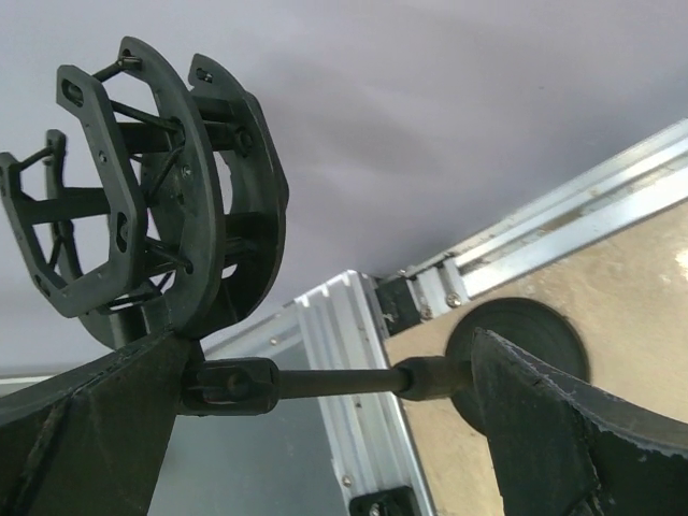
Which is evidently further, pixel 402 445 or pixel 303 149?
pixel 402 445

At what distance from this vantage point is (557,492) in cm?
8.8

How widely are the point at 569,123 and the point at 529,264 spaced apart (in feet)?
0.369

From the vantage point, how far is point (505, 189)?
1.183ft

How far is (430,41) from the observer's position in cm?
21.4

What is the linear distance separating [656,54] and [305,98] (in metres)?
0.203

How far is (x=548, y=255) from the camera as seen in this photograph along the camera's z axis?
0.351 m

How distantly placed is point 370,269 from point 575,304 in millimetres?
192

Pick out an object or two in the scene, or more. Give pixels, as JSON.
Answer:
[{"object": "empty shock mount", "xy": [152, 215]}]

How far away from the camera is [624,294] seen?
0.308m

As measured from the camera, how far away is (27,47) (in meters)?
0.170

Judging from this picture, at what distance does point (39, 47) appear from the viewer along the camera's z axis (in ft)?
0.562

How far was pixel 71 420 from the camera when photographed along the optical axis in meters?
0.086

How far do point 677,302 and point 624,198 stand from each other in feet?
0.270

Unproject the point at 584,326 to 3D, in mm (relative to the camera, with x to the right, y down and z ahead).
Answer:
(171, 49, 321)

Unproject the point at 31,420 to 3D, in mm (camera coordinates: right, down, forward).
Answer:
(-51, 27, 76)

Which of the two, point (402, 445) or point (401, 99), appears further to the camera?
point (402, 445)

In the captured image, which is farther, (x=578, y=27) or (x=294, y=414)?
(x=294, y=414)
